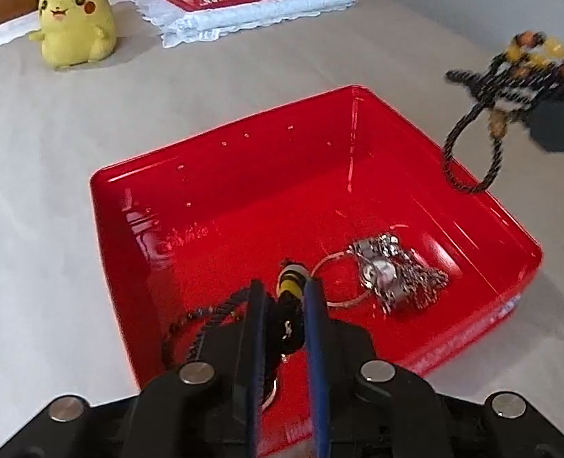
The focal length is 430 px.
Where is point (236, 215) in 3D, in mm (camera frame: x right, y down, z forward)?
(-38, -11, 360)

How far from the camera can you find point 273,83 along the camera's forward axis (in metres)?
0.50

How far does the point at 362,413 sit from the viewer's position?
76mm

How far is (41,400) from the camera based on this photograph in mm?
250

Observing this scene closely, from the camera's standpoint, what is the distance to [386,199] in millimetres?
360

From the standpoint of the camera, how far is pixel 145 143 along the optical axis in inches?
17.04

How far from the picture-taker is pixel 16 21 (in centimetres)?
81.5

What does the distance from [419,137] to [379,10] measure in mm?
476

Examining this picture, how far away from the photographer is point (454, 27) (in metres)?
1.22

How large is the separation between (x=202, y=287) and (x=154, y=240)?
0.07 meters

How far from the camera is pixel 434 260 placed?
31.5 cm

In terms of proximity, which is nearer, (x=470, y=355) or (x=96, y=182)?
(x=470, y=355)

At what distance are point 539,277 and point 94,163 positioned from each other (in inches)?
17.10

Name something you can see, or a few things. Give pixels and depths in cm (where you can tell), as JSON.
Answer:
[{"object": "white cloth", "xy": [232, 19], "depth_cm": 60.7}, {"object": "red tray", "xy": [229, 195], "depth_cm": 37.0}, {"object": "yellow-and-black bead", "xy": [293, 281]}, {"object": "yellow plush toy", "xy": [73, 18], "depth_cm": 50.4}, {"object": "silver watch", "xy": [389, 274], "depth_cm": 29.8}]

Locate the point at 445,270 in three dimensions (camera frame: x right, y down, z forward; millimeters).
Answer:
(124, 34, 307)

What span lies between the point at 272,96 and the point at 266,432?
0.39 metres

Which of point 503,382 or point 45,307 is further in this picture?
point 45,307

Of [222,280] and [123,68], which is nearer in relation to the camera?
[222,280]
